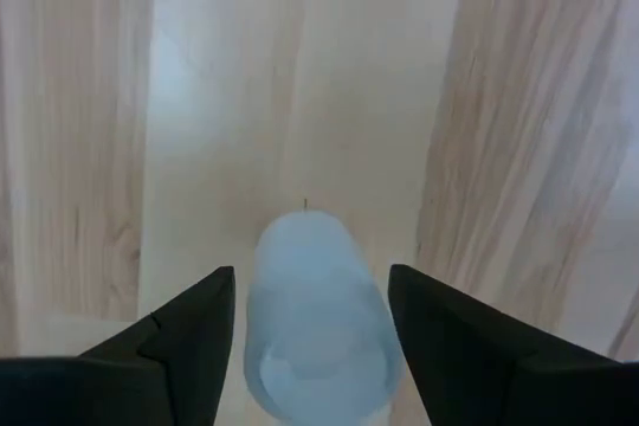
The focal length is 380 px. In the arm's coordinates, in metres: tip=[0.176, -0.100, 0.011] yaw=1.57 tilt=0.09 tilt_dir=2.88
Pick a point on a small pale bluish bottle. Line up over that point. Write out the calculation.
Small pale bluish bottle: pixel (317, 318)
Spot straight below the gripper: (312, 284)
Offset right in the image ≈ -0.002 m
Offset up in the image ≈ 0.002 m
Image right, in the arm's axes = (cos(yaw), sin(yaw)) = (cos(1.57), sin(1.57)) = (0.001, 1.000)
Image up, in the arm's axes = (-sin(yaw), cos(yaw)) = (-1.000, 0.001)
Move = offset right × image right + offset up × image up = -0.002 × (0.001, 1.000) + 0.002 × (-1.000, 0.001) = (-0.002, -0.002) m
New position = tip + move = (0.176, -0.100) + (-0.002, -0.002) = (0.174, -0.102) m
Distance to move = √((-0.002)² + (-0.002)²) = 0.003 m
Lined up before moving (within 0.02 m)? 0.003 < 0.02, so yes
